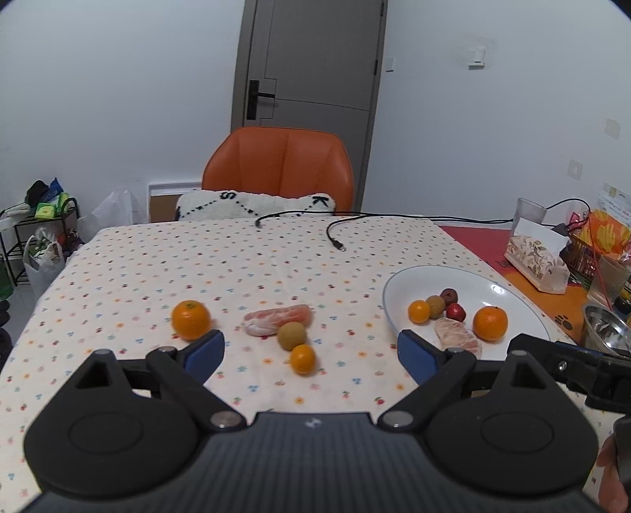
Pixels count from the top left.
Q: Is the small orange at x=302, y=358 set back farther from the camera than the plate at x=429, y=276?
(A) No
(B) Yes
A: A
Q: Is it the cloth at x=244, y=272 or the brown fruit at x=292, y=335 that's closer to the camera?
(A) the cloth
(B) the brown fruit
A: B
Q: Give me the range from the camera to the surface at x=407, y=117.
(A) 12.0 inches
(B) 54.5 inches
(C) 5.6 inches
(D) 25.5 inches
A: B
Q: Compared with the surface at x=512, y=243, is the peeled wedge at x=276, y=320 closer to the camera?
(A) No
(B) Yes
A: B
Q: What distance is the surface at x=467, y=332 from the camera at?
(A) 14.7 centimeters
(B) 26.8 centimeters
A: B
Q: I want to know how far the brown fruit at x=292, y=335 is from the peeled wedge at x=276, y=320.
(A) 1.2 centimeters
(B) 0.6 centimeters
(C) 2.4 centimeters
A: C
